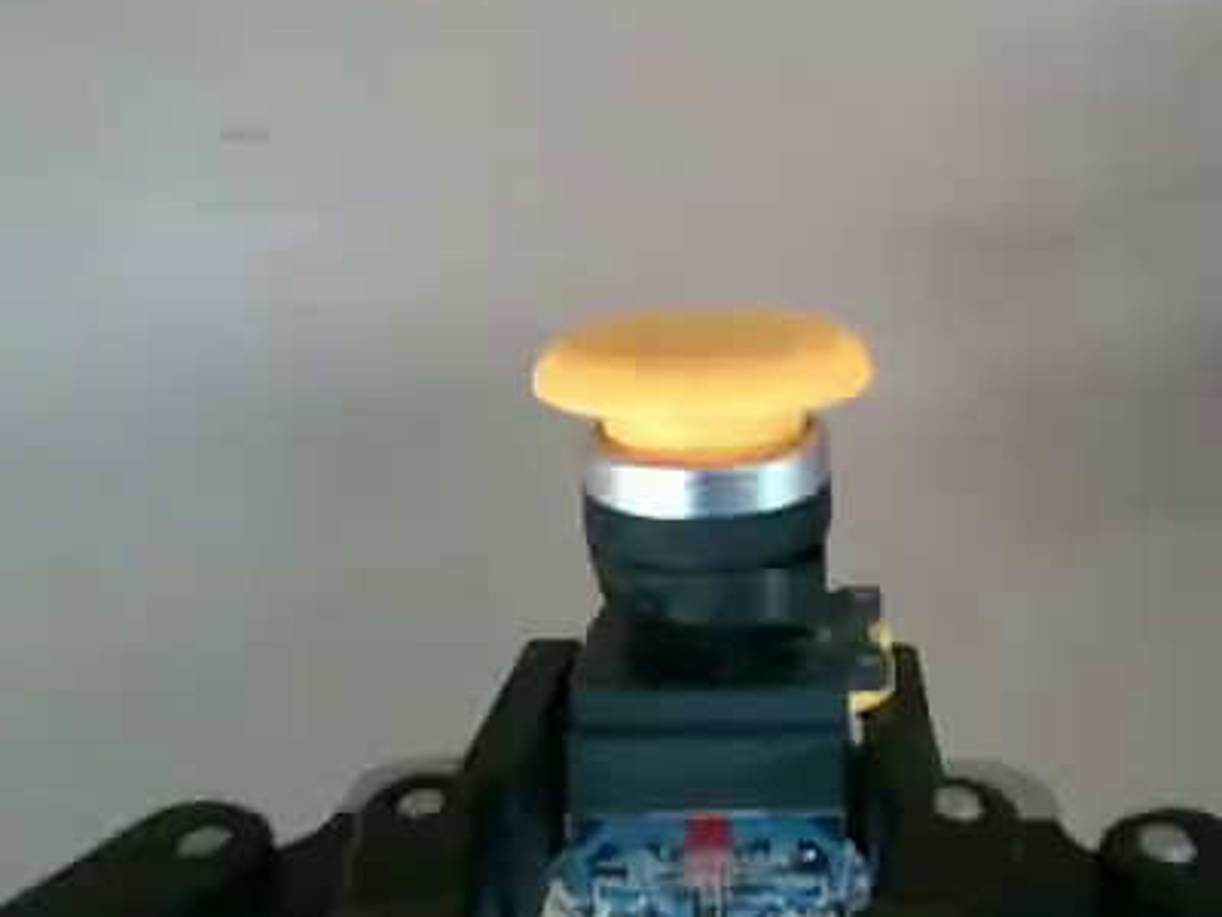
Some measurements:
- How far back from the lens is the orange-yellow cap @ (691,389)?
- 12.4 centimeters.
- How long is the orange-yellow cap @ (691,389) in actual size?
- 3.7 centimeters.
